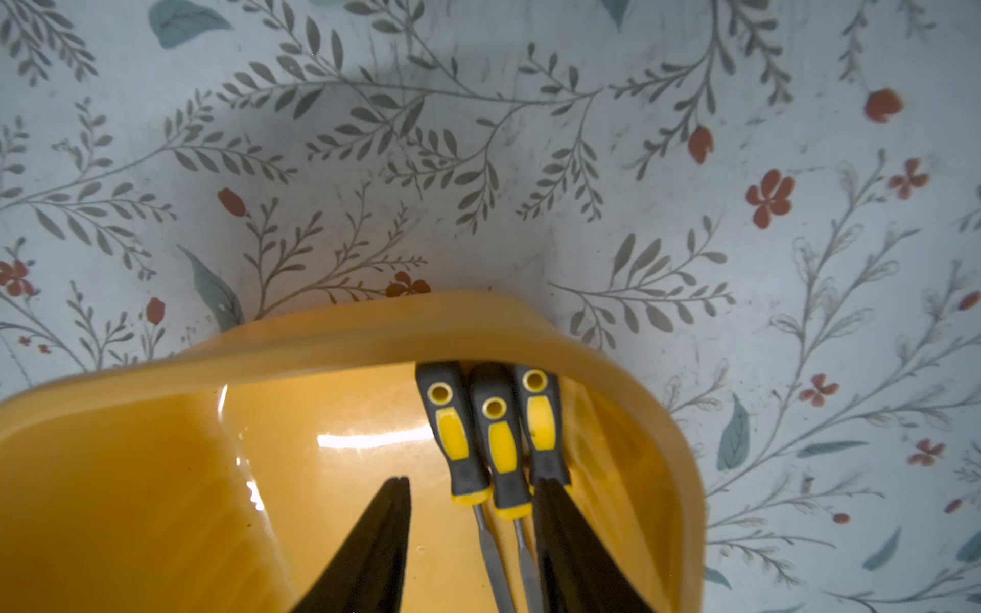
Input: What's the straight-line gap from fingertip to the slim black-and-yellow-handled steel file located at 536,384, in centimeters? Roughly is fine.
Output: 4 cm
